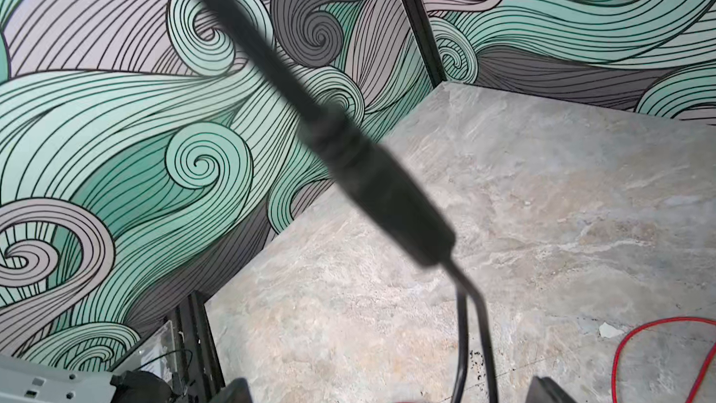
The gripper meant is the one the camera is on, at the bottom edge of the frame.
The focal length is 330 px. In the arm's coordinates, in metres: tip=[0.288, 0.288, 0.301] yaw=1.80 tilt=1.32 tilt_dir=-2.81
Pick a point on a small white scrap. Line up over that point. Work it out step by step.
Small white scrap: at (606, 330)
Spot straight below the gripper: below the picture
Offset right in the picture ≈ 0.126 m
Offset up in the picture ≈ 0.134 m
Picture right, in the arm's axes = (cos(yaw), sin(yaw)) = (cos(1.80), sin(1.80)) = (-0.227, 0.974)
Picture up, in the arm's axes = (-sin(yaw), cos(yaw)) = (-0.974, -0.227)
Move = offset right × picture right + offset up × picture up = 0.126 × (-0.227, 0.974) + 0.134 × (-0.974, -0.227) = (-0.159, 0.092) m
Goal = tip + move = (0.288, 0.288) + (-0.159, 0.092) = (0.129, 0.380) m
Distance to move = √((-0.159)² + 0.092²) = 0.184 m
Lined up before moving (within 0.02 m)? 0.184 ≥ 0.02, so no
